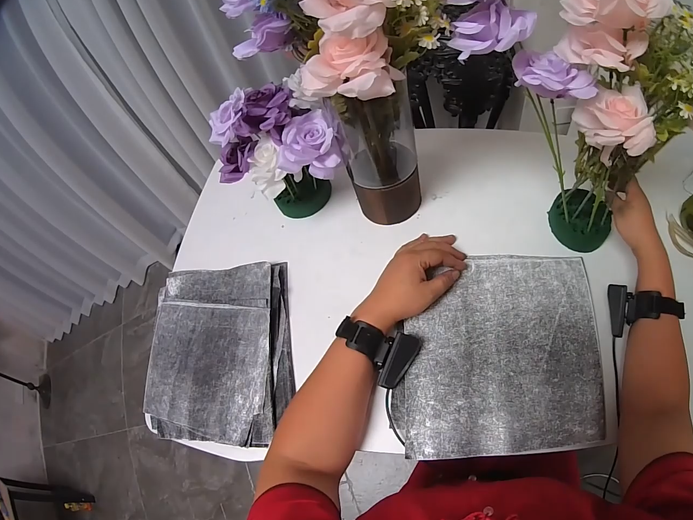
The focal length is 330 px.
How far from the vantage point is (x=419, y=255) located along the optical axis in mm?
402

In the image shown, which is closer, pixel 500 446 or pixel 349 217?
pixel 500 446

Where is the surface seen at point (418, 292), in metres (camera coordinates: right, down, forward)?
(0.086, 0.039, 0.393)

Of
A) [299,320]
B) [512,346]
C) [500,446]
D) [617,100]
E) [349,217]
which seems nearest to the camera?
[617,100]

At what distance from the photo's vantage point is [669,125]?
7.09 inches

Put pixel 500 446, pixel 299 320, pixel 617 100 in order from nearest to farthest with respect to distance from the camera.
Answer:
pixel 617 100 → pixel 500 446 → pixel 299 320

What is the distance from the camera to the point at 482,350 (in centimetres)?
38.3

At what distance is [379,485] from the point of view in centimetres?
95.3

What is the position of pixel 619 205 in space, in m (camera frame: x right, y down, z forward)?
(0.340, -0.082, 0.316)

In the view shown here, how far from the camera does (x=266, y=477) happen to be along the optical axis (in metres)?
0.295

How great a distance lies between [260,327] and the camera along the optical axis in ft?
1.524

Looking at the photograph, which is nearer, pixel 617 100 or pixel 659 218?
pixel 617 100

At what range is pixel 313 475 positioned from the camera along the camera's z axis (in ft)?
1.004

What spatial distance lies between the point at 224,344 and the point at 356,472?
2.635 ft

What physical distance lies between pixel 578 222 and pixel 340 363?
37.5 cm

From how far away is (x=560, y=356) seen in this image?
345mm

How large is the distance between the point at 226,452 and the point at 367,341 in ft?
0.907

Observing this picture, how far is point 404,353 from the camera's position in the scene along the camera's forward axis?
0.384 m

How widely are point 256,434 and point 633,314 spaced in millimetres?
533

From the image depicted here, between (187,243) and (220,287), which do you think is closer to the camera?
(220,287)

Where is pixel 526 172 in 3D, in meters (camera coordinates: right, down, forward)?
(0.295, -0.156, 0.492)

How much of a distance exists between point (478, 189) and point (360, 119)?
248 mm

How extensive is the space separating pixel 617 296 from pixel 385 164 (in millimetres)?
357
